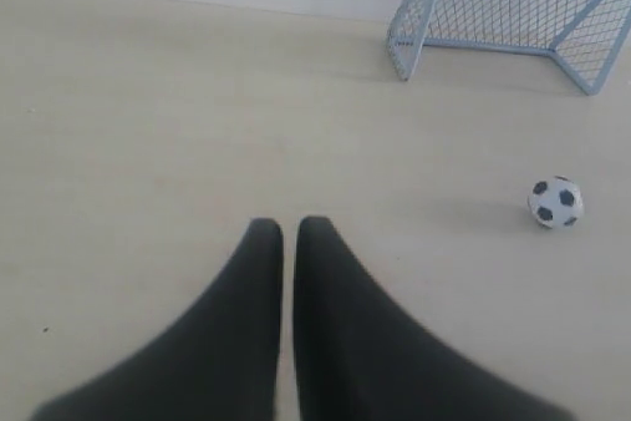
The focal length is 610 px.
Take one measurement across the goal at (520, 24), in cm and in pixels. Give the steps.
True size ≈ 22.8 cm
Edges: (396, 11), (626, 36)
Size in the image = √((626 − 396)² + (36 − 11)²) = 231 px
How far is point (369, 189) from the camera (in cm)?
44.5
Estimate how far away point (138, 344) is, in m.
0.316
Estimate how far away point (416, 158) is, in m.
0.486
